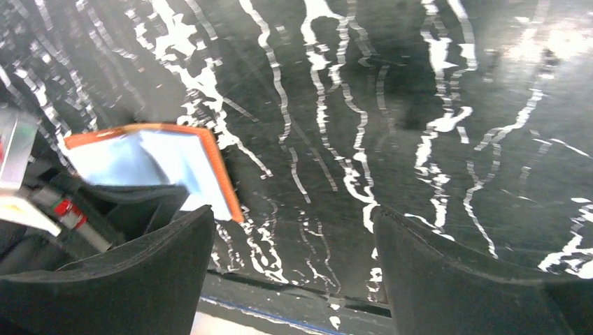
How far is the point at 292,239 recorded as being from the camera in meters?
0.295

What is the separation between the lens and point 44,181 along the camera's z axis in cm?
18.3

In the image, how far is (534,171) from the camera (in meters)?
0.168

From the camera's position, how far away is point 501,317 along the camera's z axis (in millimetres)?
53

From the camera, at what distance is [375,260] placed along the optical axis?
267 mm

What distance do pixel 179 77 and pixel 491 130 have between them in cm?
21.0

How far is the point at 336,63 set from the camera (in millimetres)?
175

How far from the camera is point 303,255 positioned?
0.304 m

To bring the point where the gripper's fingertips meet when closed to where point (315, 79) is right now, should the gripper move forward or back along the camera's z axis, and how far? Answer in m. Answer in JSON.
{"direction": "forward", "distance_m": 0.037}

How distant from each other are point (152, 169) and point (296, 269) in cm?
17.9

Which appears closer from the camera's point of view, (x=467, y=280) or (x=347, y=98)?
(x=467, y=280)

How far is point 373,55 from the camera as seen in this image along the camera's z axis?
0.539ft

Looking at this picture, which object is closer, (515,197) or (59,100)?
(515,197)

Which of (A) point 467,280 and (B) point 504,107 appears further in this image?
(B) point 504,107

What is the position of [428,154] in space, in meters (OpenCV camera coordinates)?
(0.081, -0.010, 0.187)

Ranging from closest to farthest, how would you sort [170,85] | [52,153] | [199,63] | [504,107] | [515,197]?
1. [504,107]
2. [515,197]
3. [199,63]
4. [170,85]
5. [52,153]

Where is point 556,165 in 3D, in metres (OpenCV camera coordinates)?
(0.141, -0.003, 0.162)

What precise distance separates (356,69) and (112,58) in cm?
19.8

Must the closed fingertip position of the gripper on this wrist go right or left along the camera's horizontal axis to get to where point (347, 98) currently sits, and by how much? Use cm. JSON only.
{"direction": "right", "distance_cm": 3.3}

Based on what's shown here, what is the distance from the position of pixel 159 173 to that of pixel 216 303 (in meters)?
0.272

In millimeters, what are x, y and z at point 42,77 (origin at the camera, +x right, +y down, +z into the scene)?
(-248, -91, 292)

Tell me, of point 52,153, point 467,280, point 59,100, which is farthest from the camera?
point 52,153

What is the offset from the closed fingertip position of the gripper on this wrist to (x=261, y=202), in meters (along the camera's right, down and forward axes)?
(-0.030, 0.010, 0.129)

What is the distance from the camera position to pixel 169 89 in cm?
23.7

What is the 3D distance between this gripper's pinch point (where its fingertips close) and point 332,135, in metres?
0.075

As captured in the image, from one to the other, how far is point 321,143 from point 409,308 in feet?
0.449

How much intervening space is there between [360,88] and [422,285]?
0.125m
